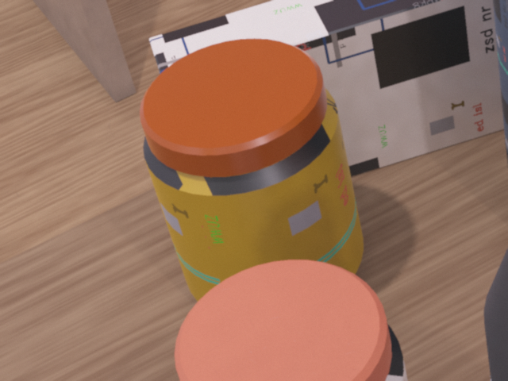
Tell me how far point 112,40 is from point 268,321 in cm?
151.6

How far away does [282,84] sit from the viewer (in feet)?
1.614

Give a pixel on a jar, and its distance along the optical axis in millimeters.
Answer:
(249,162), 473 millimeters

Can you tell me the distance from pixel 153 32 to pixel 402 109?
1.516m

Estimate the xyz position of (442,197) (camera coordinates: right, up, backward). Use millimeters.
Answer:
(88, -3, -572)

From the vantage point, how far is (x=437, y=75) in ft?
1.865

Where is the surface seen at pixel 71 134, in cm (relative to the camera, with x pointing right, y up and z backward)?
(-28.0, 8.6, -188.6)

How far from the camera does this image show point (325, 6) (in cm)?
55.7

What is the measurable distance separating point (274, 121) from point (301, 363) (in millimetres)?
134

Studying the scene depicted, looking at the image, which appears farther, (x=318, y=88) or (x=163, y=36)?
(x=163, y=36)

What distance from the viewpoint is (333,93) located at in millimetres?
561

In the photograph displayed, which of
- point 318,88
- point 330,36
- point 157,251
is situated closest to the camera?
point 318,88

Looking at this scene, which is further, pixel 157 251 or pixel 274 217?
pixel 157 251

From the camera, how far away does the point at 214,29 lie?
0.562 metres

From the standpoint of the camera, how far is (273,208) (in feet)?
1.592

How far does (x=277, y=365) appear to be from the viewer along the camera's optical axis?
368 mm

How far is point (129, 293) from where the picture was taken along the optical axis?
56.6 centimetres

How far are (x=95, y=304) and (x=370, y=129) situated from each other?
0.499ft
